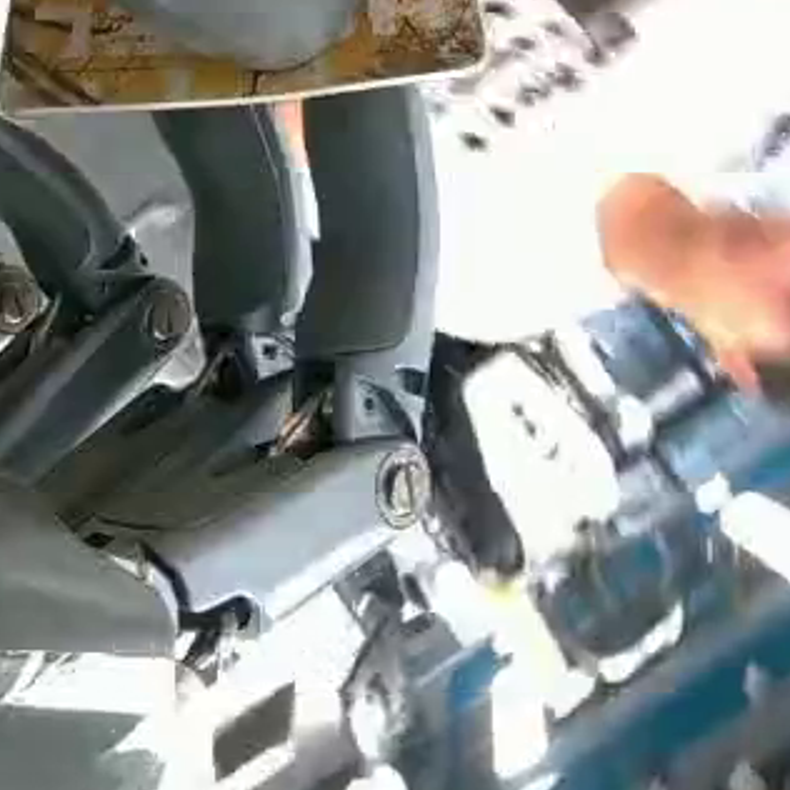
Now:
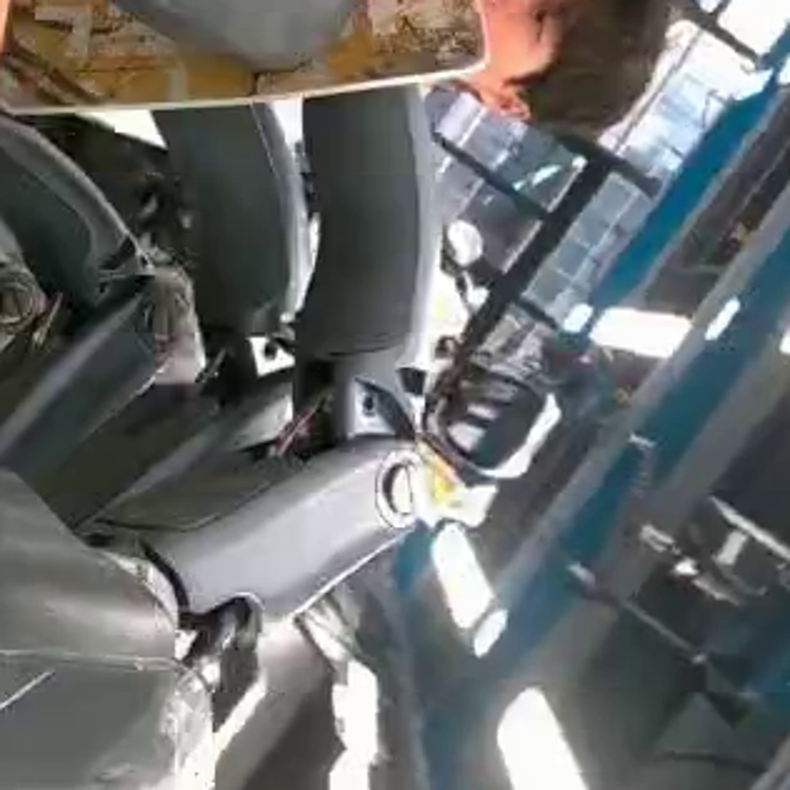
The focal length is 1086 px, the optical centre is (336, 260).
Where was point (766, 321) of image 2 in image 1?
out of view
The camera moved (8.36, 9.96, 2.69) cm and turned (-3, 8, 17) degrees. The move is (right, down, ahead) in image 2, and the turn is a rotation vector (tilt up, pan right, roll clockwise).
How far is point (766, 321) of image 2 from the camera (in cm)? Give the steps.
Same point in image 1: out of view, so can't triangulate
Depth by eye ≈ 400.5 cm
